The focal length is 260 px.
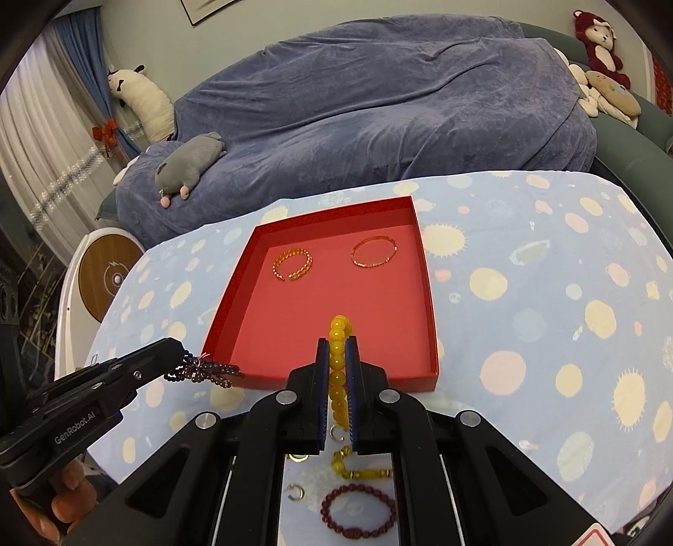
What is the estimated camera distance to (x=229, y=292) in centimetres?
31.5

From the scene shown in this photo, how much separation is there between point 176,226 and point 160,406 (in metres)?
0.98

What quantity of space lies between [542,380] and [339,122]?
41.32 inches

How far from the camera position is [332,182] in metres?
0.85

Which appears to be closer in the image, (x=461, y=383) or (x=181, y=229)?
(x=461, y=383)

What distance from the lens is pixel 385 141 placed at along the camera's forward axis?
756 mm

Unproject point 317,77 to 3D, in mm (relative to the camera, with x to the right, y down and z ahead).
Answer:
(-97, -962, 940)

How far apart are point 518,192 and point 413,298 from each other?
28.2cm

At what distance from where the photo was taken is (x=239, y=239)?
18.70 inches

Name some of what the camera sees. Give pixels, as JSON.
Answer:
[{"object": "yellow bead bracelet", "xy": [337, 365]}, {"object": "dark red bead bracelet", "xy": [359, 510]}, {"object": "red tray", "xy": [420, 261]}, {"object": "gold chain bangle", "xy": [293, 264]}, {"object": "dark purple bead bracelet", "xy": [204, 370]}, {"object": "thin rose-gold bangle", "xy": [374, 250]}]

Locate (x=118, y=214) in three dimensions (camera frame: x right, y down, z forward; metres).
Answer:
(-1.133, -0.353, 0.954)

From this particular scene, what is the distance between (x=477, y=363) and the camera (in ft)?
0.70

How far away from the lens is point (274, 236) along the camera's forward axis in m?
0.40

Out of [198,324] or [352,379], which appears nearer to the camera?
[352,379]

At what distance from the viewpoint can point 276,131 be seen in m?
1.10

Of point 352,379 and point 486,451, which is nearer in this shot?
point 486,451

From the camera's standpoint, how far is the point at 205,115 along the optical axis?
1.17 metres

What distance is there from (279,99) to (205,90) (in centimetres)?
55.9
